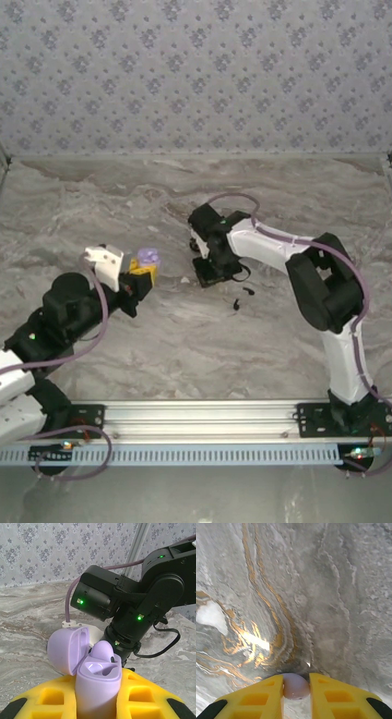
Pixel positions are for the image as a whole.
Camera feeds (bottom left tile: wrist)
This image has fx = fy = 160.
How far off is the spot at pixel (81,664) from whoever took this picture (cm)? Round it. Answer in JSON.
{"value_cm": 8}
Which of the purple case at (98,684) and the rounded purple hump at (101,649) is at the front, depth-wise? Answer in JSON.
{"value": "purple case"}
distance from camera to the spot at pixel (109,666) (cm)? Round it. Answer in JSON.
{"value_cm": 8}
